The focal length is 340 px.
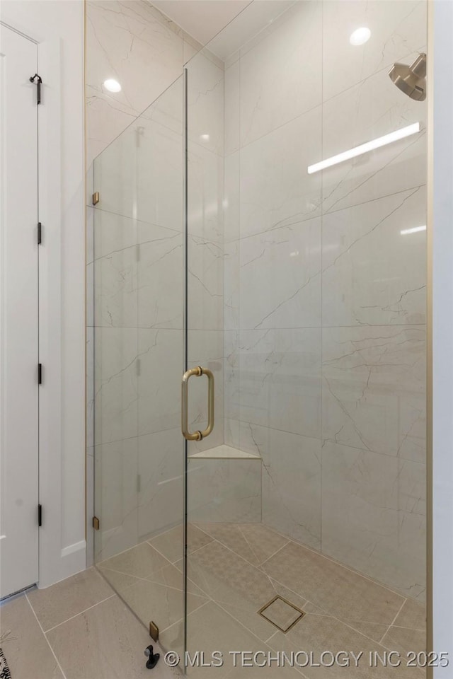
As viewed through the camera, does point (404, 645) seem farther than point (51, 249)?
No

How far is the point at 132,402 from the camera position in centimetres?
136

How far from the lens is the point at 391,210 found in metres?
0.81

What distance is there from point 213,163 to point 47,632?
1.73 m

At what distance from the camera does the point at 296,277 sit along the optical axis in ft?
3.08

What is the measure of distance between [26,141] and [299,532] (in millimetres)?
1796

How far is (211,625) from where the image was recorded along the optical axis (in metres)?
0.95

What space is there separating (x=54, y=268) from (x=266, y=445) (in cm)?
120

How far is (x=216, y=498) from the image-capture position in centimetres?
102

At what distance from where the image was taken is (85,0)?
1.60 m

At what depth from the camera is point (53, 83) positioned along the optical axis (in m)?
1.49

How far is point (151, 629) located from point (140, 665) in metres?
0.10

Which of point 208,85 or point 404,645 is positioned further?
point 208,85

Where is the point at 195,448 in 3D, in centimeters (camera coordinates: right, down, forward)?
(-9, 32, 100)

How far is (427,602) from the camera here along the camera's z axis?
1.66 feet

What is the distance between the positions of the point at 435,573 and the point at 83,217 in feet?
5.75

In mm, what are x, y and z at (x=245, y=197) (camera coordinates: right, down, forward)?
(59, -427, 1017)

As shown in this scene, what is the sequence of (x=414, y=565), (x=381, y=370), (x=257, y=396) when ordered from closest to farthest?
(x=414, y=565) → (x=381, y=370) → (x=257, y=396)

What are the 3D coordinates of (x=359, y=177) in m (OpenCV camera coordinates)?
(0.34, -0.41, 0.86)

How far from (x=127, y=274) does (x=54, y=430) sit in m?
0.77

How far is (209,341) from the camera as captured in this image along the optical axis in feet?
3.36

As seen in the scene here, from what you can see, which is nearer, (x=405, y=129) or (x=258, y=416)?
(x=405, y=129)

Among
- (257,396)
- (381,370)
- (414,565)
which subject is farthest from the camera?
(257,396)
